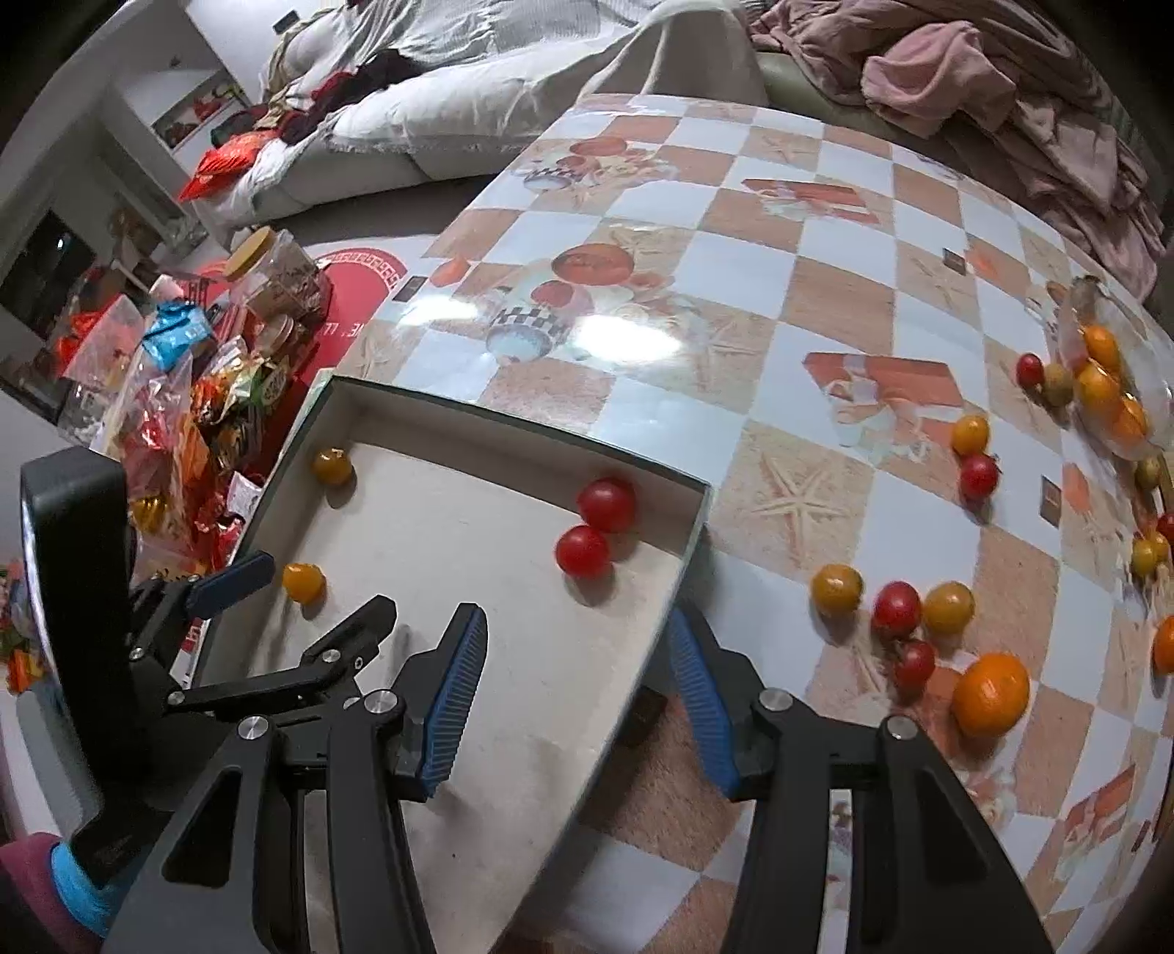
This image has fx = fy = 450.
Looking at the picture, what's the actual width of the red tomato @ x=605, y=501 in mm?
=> 23 millimeters
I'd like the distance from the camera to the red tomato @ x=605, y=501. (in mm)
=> 175 millimeters
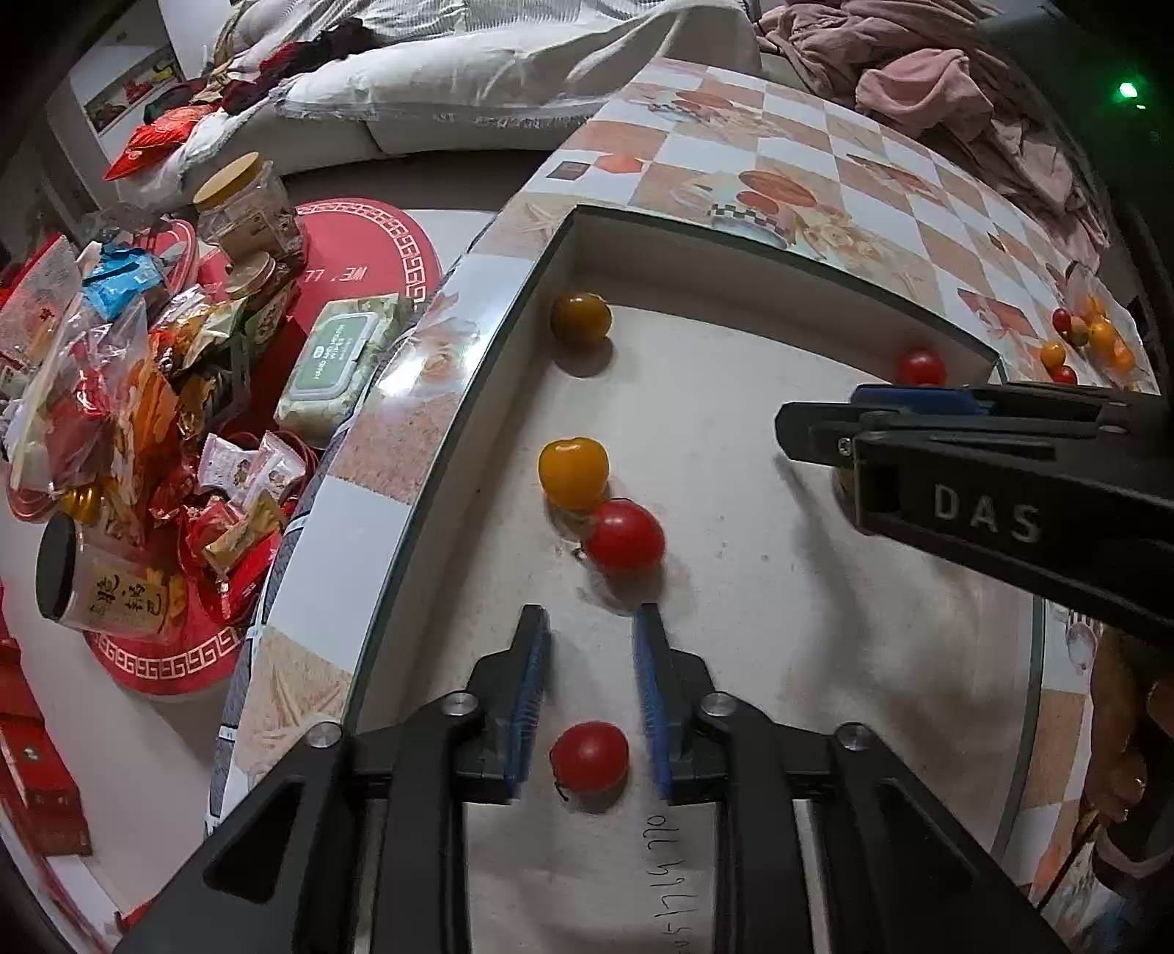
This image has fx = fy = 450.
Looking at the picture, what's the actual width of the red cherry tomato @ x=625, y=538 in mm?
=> 21 millimeters
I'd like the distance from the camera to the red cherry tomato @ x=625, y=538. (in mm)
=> 120 millimeters
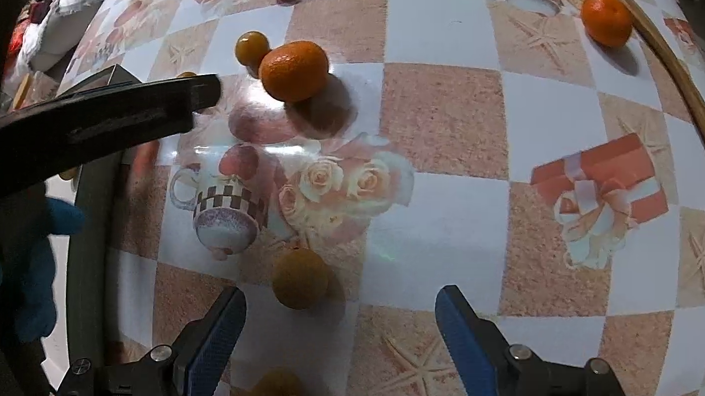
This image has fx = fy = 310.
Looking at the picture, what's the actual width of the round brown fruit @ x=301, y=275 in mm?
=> 26 millimeters
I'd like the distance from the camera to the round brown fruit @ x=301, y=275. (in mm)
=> 129 millimeters
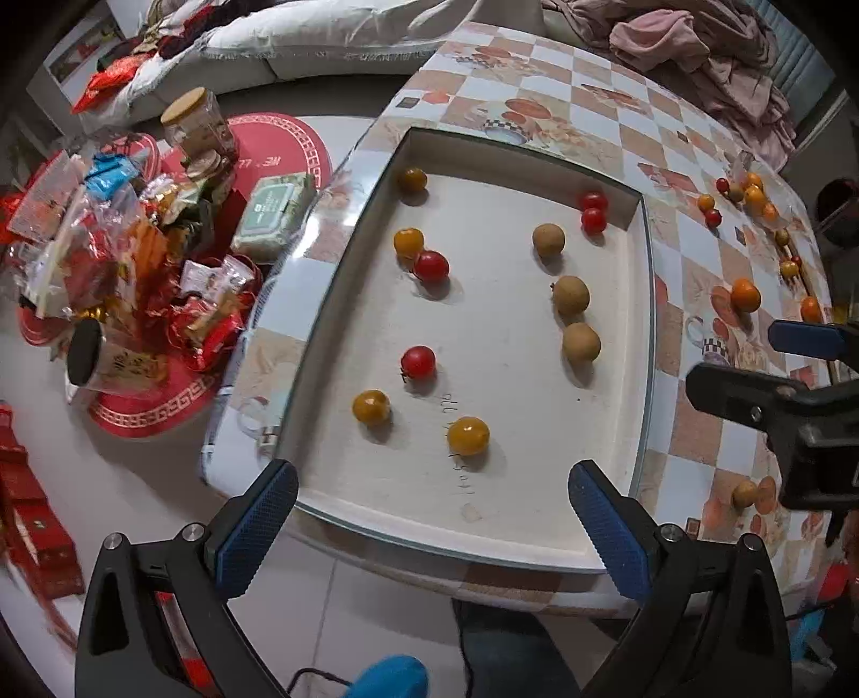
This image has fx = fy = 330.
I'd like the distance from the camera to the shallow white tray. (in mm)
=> 188 millimeters
